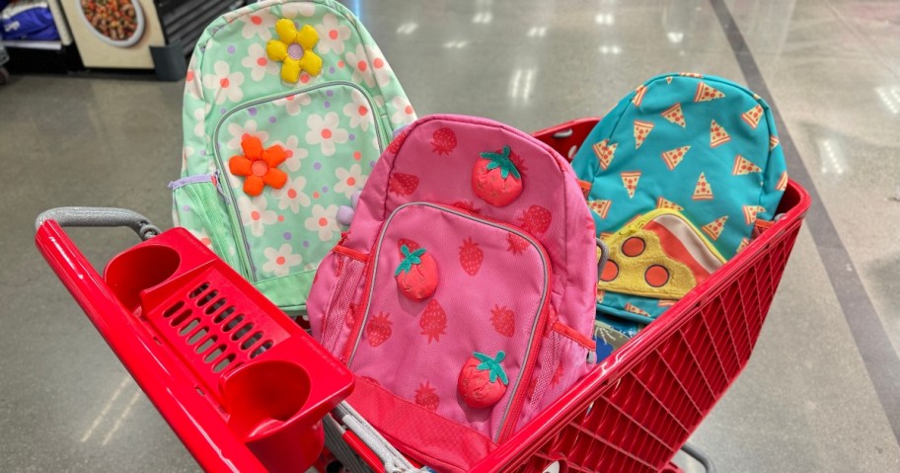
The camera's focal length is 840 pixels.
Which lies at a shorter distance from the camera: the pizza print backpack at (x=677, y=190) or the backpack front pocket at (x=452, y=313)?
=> the backpack front pocket
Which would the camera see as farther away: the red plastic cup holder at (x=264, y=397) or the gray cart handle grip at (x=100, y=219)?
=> the gray cart handle grip
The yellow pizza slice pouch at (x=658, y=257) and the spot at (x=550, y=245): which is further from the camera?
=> the yellow pizza slice pouch at (x=658, y=257)
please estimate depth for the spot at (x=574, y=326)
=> 96.7 cm
